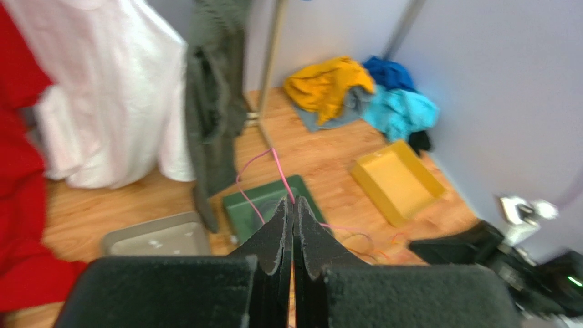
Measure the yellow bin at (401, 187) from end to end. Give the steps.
Actual size ≈ 20.3 cm
Edges: (375, 152), (420, 209)
Size in the image = √((420 − 375)² + (209 − 152)²) = 73 px
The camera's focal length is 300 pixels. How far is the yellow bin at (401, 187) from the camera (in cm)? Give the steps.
Depth = focal length × actual size ÷ size in the image = 300 × 20.3 ÷ 73 = 83.4 cm
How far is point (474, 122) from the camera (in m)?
0.847
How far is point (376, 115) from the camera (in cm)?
97.1
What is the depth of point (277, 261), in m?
0.071
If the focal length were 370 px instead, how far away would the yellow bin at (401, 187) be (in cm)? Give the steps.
Depth = focal length × actual size ÷ size in the image = 370 × 20.3 ÷ 73 = 102.9 cm
